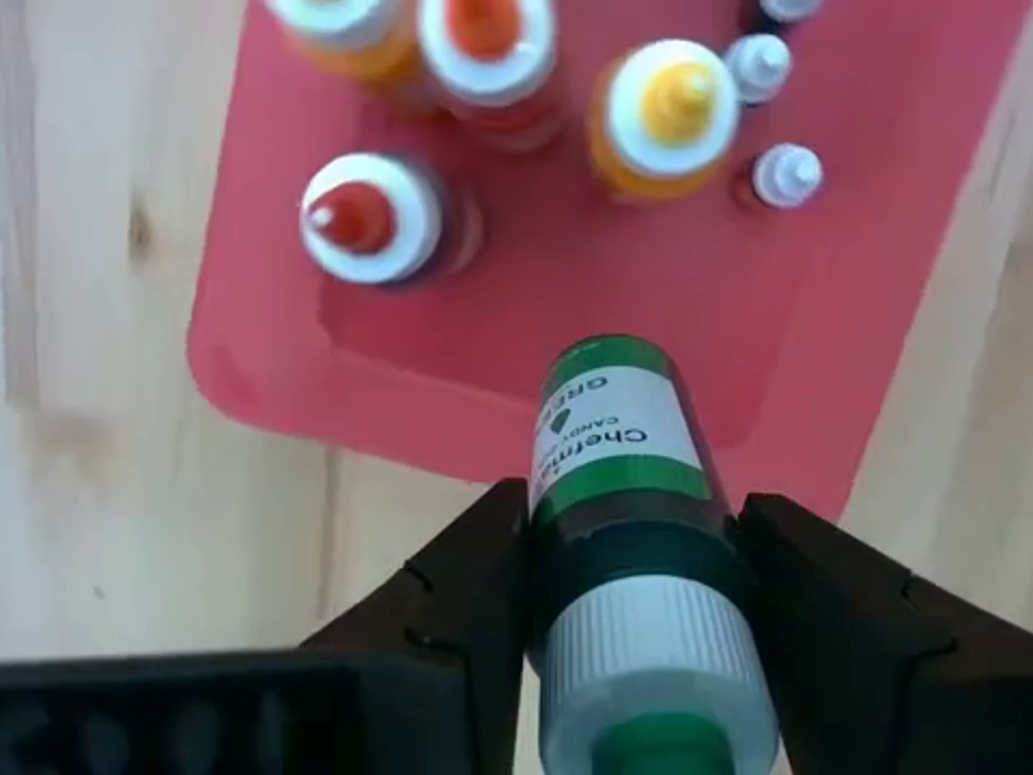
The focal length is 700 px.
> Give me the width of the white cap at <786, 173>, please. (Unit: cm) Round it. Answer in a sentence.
The width across the white cap at <786, 173> works out to 2 cm.
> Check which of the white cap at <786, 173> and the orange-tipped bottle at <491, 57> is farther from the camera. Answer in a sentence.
Measured from the camera, the farther of the white cap at <786, 173> and the orange-tipped bottle at <491, 57> is the white cap.
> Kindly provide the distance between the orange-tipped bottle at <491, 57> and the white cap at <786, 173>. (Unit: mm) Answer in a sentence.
The segment joining the orange-tipped bottle at <491, 57> and the white cap at <786, 173> has a length of 102 mm.
